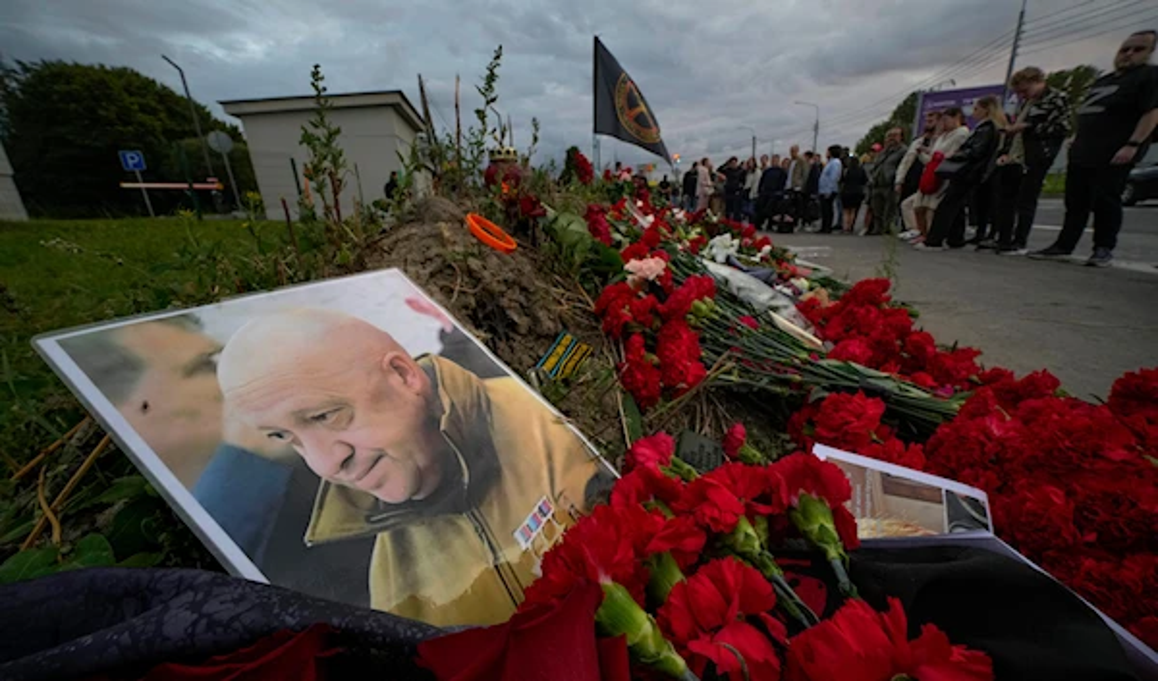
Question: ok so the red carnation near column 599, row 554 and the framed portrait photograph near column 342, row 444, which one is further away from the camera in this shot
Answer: the framed portrait photograph

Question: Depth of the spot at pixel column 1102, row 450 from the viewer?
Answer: ~34.0cm

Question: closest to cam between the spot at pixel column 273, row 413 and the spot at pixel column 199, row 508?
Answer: the spot at pixel column 199, row 508

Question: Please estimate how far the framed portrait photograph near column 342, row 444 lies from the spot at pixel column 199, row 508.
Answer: ~6.9cm

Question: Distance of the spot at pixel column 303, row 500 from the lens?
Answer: ~27.8cm

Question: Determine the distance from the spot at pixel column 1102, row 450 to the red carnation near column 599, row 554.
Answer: ~32.5cm

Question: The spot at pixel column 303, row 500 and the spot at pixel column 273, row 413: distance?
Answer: ~5.1cm

